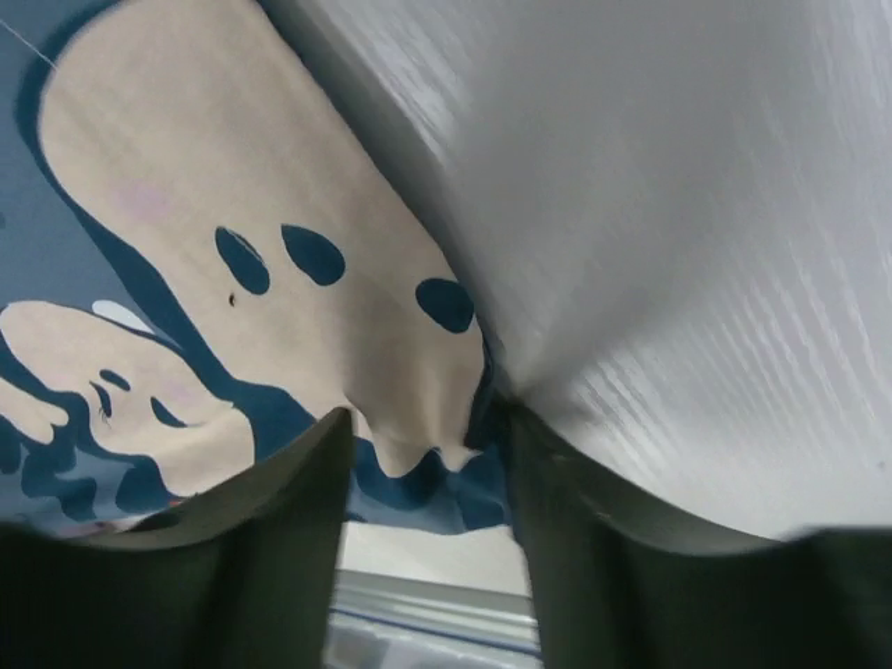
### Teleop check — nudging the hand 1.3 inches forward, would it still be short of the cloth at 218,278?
no

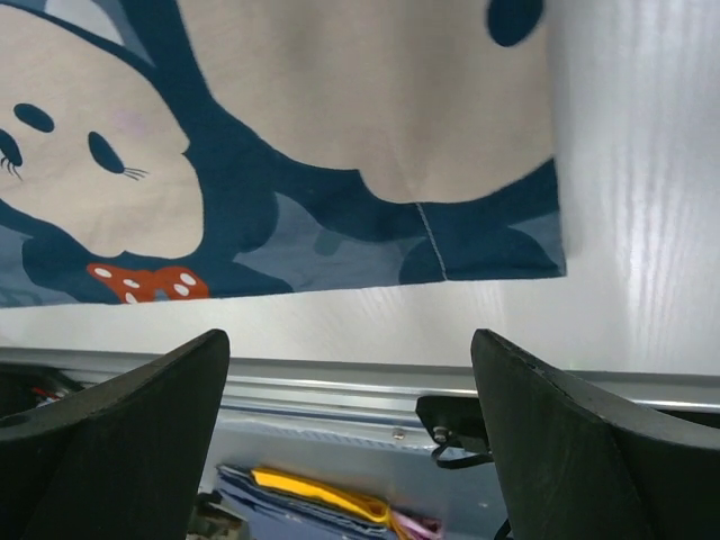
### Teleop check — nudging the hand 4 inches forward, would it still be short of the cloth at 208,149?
no

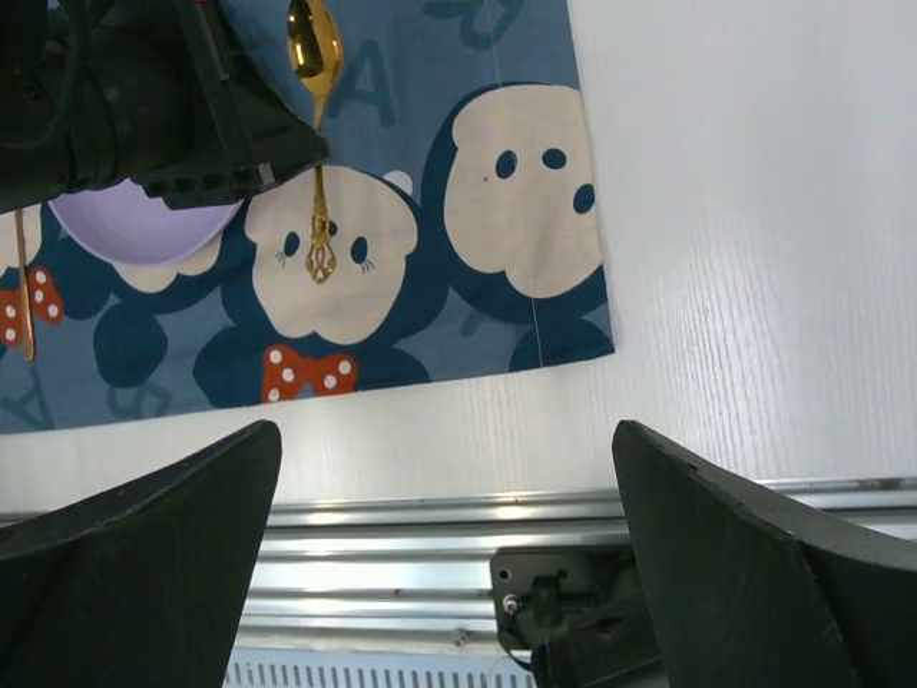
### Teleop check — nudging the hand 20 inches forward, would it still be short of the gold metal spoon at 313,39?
no

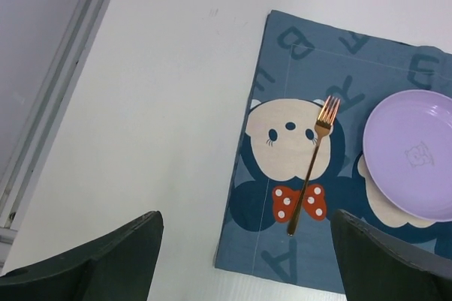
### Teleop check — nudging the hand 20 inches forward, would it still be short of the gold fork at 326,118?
no

